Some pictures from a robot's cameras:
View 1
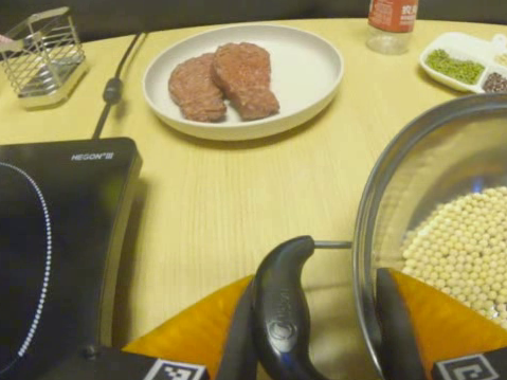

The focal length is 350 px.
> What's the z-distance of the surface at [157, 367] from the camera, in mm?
That's 81 millimetres.
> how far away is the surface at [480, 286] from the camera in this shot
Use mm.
It's 174 millimetres away.
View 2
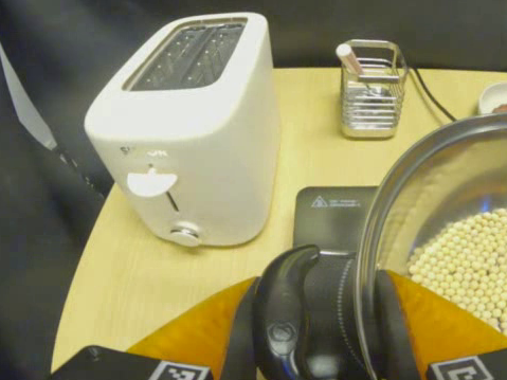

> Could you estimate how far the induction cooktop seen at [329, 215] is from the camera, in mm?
Roughly 296 millimetres.
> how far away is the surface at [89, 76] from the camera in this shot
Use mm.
I'd say 555 millimetres.
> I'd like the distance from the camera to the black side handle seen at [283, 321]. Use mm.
About 112 millimetres from the camera.
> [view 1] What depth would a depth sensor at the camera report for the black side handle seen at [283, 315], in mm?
Close to 115 millimetres.
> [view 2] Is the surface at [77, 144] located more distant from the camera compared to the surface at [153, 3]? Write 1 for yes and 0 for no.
1
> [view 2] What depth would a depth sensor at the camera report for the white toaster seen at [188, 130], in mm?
Maybe 219 millimetres.
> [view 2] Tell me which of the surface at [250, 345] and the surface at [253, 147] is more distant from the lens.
The surface at [253, 147], it's more distant.
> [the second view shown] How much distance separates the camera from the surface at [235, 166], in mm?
It's about 258 millimetres away.
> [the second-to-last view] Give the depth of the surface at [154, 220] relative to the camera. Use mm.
It's roughly 250 millimetres from the lens.
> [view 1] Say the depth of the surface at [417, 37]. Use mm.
Roughly 399 millimetres from the viewpoint.
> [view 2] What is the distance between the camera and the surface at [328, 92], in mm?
It's about 494 millimetres away.
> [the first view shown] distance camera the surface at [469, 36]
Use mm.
Estimated at 355 millimetres.
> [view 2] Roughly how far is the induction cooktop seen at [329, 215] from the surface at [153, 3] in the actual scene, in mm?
That's roughly 457 millimetres.
